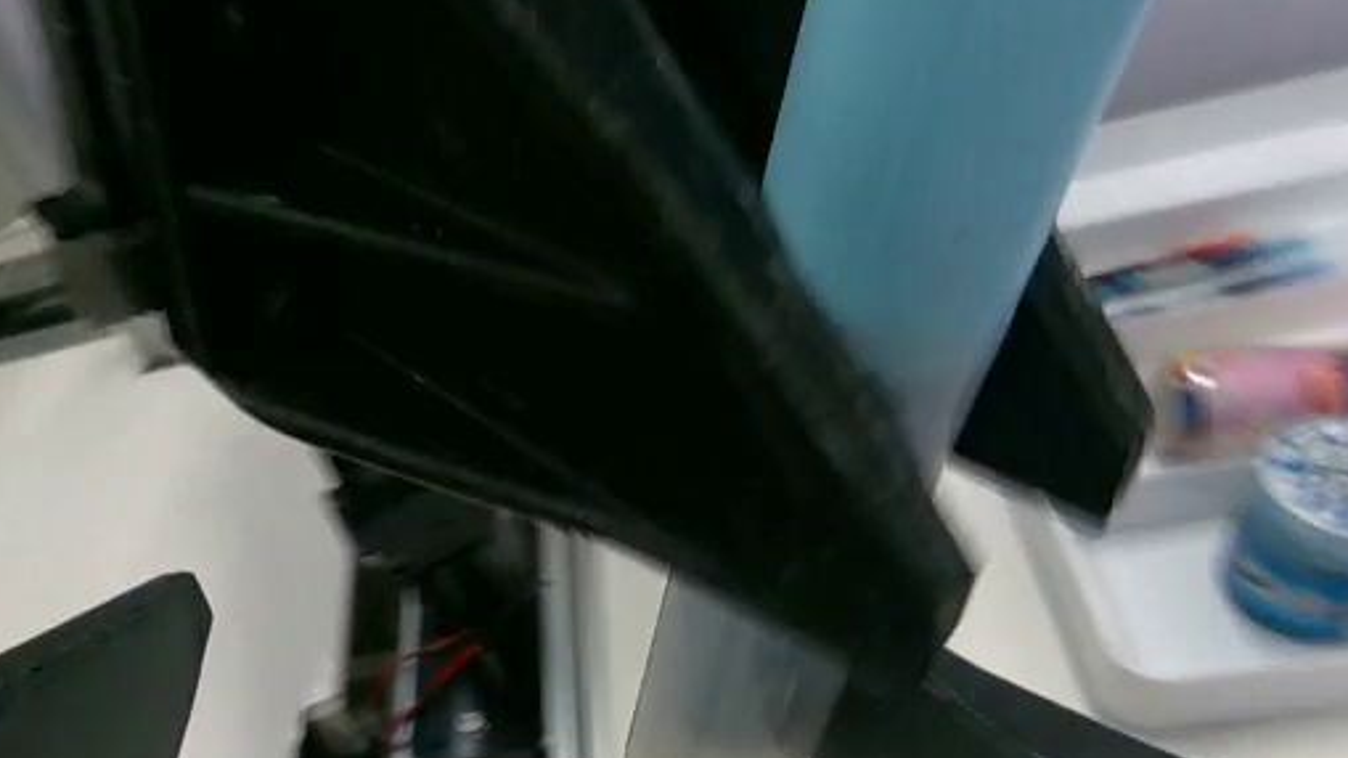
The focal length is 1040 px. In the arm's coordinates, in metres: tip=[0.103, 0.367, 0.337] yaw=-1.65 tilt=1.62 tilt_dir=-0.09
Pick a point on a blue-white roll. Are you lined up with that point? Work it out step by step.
Blue-white roll: pixel (1293, 541)
Spot straight below the gripper: (490, 603)
Error right in the picture: about 0.235 m
Error up in the picture: about 0.161 m
Picture right, in the arm's axes = (cos(yaw), sin(yaw)) = (cos(-1.65), sin(-1.65)) = (-0.079, -0.997)
Picture up, in the arm's axes = (-sin(yaw), cos(yaw)) = (0.997, -0.079)
Move = error right * picture right + error up * picture up = 0.235 * (-0.079, -0.997) + 0.161 * (0.997, -0.079) = (0.142, -0.247) m
Goal = tip + move = (0.103, 0.367) + (0.142, -0.247) = (0.245, 0.120) m
Distance to move = sqrt(0.142^2 + (-0.247)^2) = 0.285 m
Lined up (within 0.02 m)? 0.285 >= 0.02, so no
